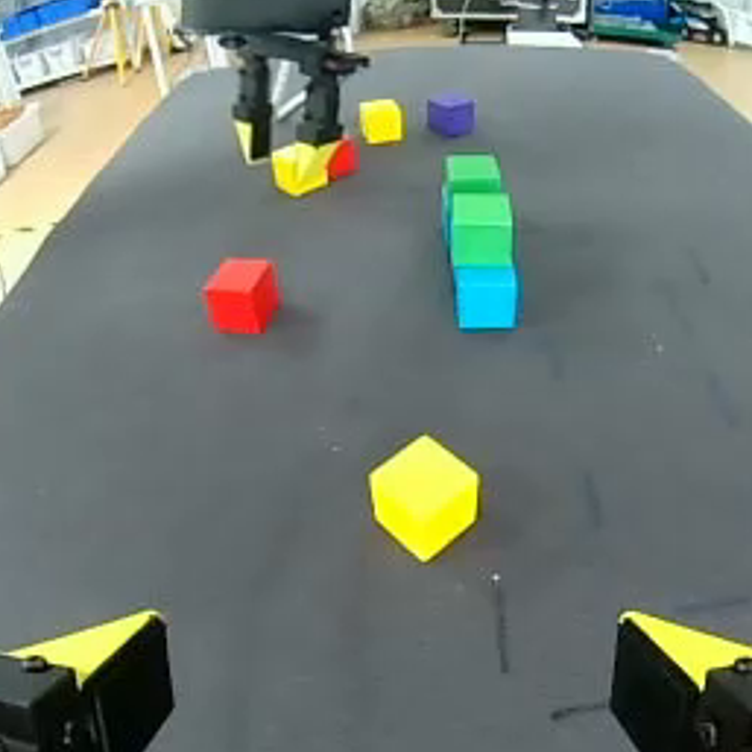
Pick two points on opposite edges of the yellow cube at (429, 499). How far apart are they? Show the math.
Real size ≈ 4.0 cm
Endpoints: (389, 459), (462, 532)
Size in the image = √((462 − 389)² + (532 − 459)²) = 103 px
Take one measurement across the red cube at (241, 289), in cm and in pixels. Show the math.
Real size ≈ 4.2 cm
Endpoints: (241, 258), (241, 332)
Size in the image = 332 − 258 = 74 px
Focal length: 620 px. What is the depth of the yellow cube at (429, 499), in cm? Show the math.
Depth = focal length × real size / size in the image = 620 × 4.0 / 103 = 24.1 cm
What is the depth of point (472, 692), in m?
0.201
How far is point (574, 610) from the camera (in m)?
0.219
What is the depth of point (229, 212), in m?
0.442
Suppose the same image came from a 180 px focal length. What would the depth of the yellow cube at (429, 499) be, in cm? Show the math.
Depth = focal length × real size / size in the image = 180 × 4.0 / 103 = 7.0 cm
